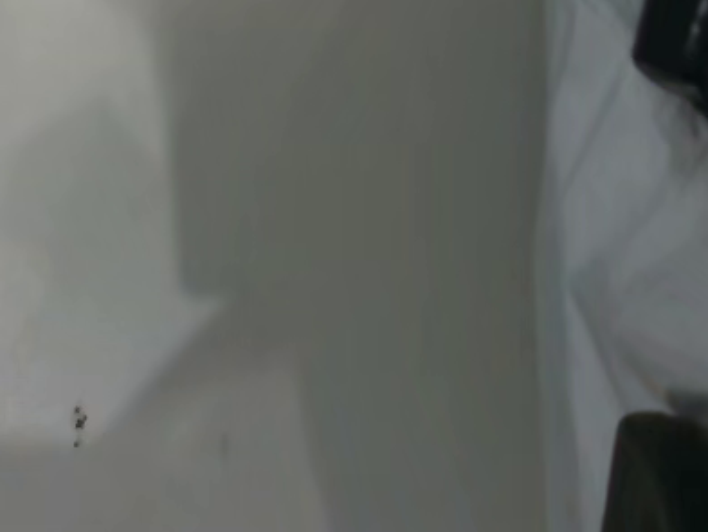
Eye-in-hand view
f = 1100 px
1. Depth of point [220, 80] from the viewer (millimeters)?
That's 232 millimeters.
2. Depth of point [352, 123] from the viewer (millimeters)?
That's 242 millimeters.
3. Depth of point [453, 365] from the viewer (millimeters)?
That's 239 millimeters.
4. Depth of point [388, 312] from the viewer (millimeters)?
That's 236 millimeters.
